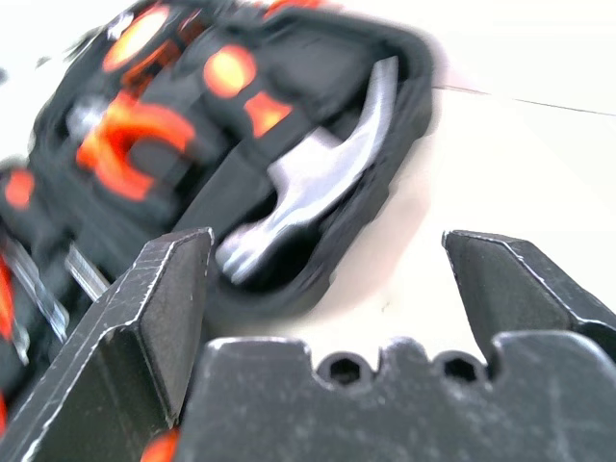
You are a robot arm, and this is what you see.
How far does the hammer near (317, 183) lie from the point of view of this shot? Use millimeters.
The depth is 151 millimeters.
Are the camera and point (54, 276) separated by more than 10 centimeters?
yes
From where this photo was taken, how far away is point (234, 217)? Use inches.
Estimated at 6.3 inches.
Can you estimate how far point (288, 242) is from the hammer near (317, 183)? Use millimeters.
They're about 26 millimeters apart.
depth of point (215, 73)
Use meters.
Estimated at 0.195 meters.
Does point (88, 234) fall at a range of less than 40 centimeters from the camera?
yes
